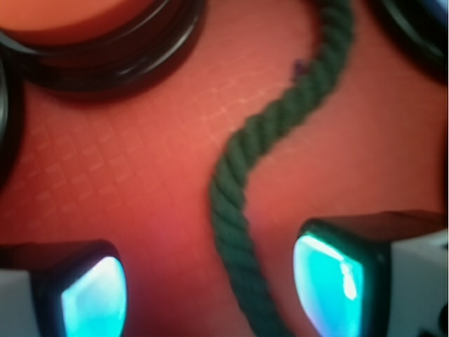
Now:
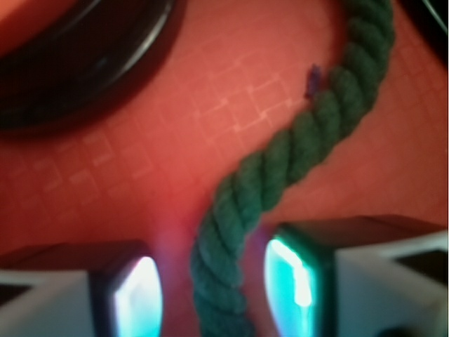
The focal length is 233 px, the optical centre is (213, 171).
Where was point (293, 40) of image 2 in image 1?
[283, 41]
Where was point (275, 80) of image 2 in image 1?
[269, 68]
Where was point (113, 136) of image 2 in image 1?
[154, 103]
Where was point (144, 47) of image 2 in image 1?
[178, 43]
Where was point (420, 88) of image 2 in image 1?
[380, 76]
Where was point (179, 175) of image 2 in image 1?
[200, 131]
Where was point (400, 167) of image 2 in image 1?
[363, 133]
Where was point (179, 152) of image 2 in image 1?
[201, 115]
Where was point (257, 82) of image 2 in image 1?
[257, 69]
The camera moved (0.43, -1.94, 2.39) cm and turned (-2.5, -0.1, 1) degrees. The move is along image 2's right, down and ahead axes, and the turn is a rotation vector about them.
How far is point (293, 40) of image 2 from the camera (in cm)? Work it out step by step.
Match in image 1: (283, 41)
Lens distortion: too large to triangulate
Depth: about 6.5 cm
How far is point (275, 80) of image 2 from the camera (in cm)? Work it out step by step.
Match in image 1: (269, 68)
Lens distortion: small
Without the rotation = (269, 68) rotated by (2.5, 0.1, -1) degrees = (269, 55)
Parallax in y = 55 - 80 = -25 px
Pixels from centre = 55 - 171 = -116 px
Depth = (focal length * move down - pixels from centre * move ahead) / parallax = (233 * (-1.94) - (-116) * 2.39) / (-25) = (-452.02 - (-277.24)) / (-25) = -174.78 / (-25) = 7.0 cm
